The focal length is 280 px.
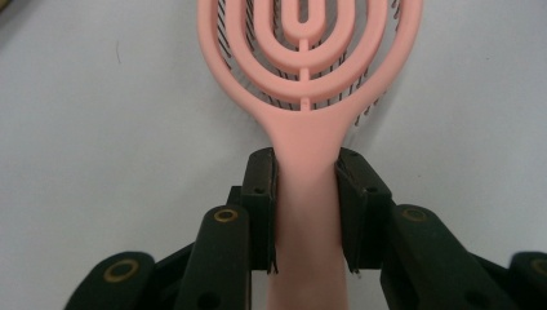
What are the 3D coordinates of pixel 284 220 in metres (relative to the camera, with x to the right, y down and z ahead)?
(0.003, 0.019, 0.081)

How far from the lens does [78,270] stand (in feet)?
0.36

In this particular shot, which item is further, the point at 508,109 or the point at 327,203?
the point at 508,109

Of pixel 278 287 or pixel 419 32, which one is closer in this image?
pixel 278 287

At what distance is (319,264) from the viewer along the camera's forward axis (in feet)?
0.26

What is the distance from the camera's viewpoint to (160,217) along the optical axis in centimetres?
11.3

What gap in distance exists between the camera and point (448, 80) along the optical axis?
0.12 meters

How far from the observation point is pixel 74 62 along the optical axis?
129mm

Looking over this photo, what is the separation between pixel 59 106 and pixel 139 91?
3.7cm

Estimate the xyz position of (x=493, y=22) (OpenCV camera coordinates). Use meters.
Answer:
(0.098, -0.059, 0.125)

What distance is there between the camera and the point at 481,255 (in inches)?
4.16

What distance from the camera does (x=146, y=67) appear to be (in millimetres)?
127

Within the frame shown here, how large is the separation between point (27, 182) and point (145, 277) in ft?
0.34

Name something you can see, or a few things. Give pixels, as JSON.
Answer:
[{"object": "pink hairbrush", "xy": [308, 83]}]

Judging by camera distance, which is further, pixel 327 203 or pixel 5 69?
pixel 5 69

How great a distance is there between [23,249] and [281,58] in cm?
12.7

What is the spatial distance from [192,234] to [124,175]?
3.9 cm

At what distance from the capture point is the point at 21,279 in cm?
11.0
